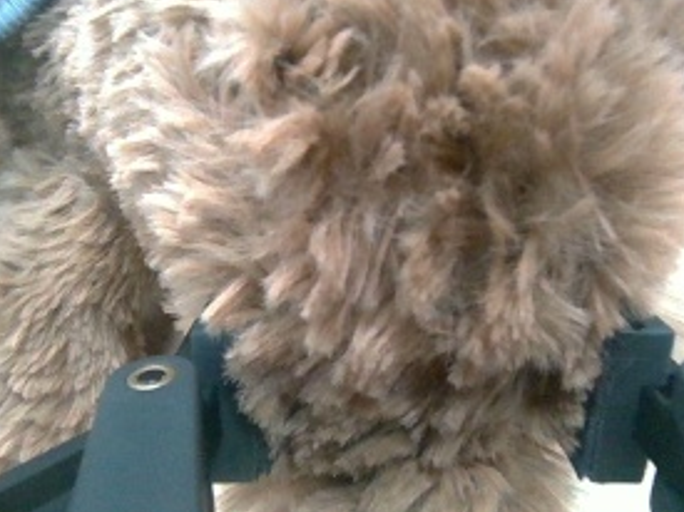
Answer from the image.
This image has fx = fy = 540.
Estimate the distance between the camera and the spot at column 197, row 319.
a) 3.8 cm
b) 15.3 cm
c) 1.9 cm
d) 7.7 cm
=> d) 7.7 cm
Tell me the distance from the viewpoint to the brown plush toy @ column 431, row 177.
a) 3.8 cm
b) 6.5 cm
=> b) 6.5 cm
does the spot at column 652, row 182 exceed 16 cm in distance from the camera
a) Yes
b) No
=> b) No
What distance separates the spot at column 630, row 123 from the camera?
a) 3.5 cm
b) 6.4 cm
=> b) 6.4 cm
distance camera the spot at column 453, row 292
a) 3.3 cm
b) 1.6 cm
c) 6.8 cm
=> c) 6.8 cm
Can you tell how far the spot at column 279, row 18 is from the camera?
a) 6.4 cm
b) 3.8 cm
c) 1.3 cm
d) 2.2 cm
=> a) 6.4 cm
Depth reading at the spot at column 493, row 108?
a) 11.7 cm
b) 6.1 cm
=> b) 6.1 cm
